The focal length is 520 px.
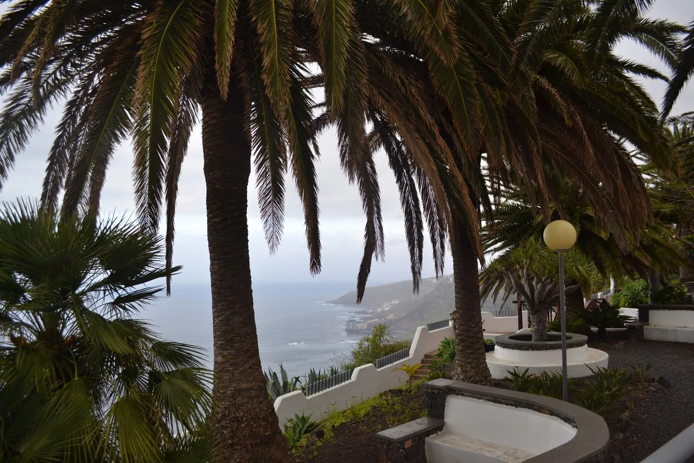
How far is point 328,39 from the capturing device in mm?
5223

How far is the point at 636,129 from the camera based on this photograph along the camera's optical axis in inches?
333

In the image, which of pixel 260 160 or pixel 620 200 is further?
pixel 620 200

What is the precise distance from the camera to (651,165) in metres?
14.5

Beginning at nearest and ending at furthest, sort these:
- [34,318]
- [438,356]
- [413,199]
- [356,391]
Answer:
[34,318] → [413,199] → [356,391] → [438,356]

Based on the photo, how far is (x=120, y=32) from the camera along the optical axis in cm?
656

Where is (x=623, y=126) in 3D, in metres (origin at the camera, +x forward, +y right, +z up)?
(8.95, 4.77, 1.80)

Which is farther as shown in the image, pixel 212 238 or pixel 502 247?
pixel 502 247

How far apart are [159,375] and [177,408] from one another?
0.37 meters

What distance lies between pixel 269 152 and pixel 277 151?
12 cm

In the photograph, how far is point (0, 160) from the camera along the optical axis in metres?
6.92

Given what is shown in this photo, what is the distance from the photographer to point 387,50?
315 inches

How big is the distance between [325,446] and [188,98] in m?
6.34

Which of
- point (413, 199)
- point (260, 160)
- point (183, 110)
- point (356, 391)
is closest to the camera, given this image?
point (260, 160)

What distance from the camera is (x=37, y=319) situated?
400 centimetres

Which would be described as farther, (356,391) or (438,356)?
(438,356)

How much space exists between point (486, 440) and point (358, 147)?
4.53 metres

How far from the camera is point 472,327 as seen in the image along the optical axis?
390 inches

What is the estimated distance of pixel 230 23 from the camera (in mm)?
5160

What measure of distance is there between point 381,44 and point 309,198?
10.1 feet

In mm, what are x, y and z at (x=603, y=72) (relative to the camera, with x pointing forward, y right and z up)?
(9367, 4626, 2863)

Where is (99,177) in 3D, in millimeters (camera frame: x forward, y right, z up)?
(7594, -3617, 786)

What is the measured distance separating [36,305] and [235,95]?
4.27 metres
